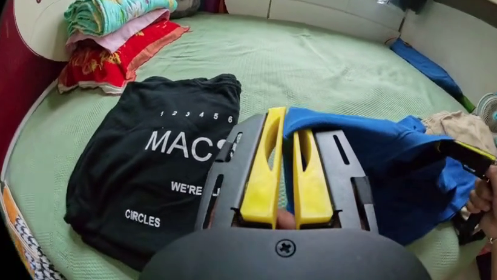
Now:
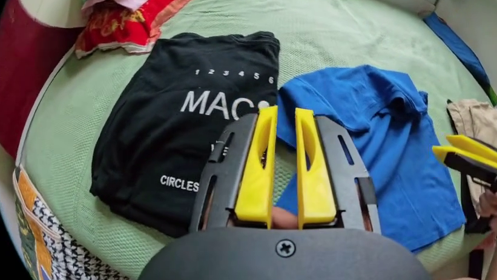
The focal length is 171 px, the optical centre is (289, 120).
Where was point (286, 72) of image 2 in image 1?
[247, 111]
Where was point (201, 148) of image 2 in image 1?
[161, 184]
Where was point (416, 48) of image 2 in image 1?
[382, 75]
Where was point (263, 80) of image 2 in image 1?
[222, 120]
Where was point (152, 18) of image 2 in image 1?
[128, 61]
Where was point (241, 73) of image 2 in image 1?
[201, 114]
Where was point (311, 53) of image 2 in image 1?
[275, 92]
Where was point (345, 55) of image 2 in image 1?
[308, 91]
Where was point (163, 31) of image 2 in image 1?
[138, 74]
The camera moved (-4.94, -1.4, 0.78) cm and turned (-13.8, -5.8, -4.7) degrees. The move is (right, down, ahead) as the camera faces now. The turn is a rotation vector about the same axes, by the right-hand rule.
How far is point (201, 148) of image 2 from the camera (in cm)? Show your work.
Same point in image 1: (161, 184)
Lens distortion: too large to triangulate
Depth by eye ≈ 25.6 cm
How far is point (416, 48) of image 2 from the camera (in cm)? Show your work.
Same point in image 1: (382, 75)
Lens distortion: too large to triangulate
Depth by eye ≈ 75.6 cm
